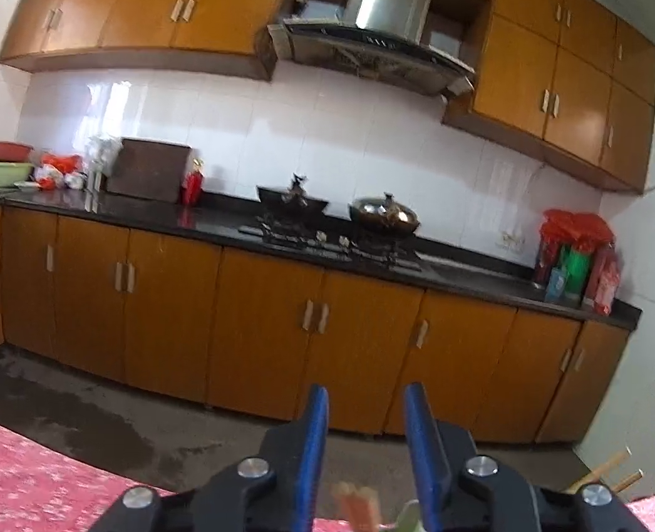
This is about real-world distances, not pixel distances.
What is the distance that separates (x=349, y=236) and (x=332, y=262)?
0.954ft

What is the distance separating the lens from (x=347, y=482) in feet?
4.039

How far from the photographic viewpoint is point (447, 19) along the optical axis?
166.2 cm

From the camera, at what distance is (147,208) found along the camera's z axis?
1.516m

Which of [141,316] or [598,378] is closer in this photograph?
[141,316]

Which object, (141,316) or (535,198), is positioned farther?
(535,198)

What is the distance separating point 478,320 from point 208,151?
144.1 cm

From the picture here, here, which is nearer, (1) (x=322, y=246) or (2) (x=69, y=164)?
(1) (x=322, y=246)

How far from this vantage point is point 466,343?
1.400 m

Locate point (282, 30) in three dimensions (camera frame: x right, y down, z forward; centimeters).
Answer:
(-19.6, -92.5, 130.4)

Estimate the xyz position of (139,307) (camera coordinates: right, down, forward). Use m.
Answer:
(-0.716, 0.142, 1.330)

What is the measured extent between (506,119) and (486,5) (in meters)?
0.606

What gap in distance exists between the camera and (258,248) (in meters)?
1.304

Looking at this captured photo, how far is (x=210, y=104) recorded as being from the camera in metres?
1.731

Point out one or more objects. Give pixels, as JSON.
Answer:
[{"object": "red flowered tablecloth", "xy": [23, 519]}]

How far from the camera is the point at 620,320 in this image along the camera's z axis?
1.415m

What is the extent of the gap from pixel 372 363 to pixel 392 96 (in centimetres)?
125.6

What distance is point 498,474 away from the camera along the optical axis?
0.071m
